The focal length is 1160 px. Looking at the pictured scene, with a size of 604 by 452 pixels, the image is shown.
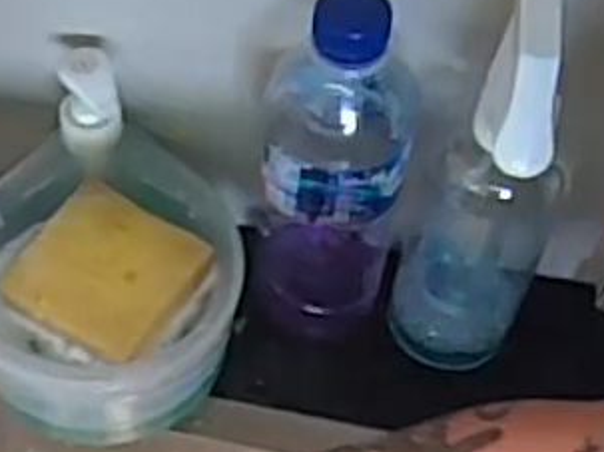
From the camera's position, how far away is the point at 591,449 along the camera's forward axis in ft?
1.314

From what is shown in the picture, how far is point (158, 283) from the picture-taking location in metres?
0.563

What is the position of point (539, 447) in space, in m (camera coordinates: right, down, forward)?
(0.078, 0.073, 0.401)

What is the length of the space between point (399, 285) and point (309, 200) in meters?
0.118

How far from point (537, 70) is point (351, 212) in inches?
4.58

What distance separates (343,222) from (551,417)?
0.150m

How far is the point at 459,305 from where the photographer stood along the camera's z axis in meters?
0.628

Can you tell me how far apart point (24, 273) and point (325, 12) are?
0.205 m

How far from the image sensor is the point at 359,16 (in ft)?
1.512

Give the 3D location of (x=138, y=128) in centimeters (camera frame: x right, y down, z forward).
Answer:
(-8.4, -5.0, 59.1)

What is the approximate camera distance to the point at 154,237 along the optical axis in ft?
1.871

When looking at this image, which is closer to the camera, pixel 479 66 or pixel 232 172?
pixel 479 66

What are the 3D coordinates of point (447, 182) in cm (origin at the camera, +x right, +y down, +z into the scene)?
(6.4, -2.0, 52.5)

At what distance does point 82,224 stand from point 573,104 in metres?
0.235

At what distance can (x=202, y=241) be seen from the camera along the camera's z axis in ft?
1.871

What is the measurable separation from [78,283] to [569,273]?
0.279 meters

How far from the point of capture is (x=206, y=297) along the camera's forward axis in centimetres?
58.7

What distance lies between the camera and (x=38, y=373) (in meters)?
0.527

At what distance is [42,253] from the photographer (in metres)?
0.556
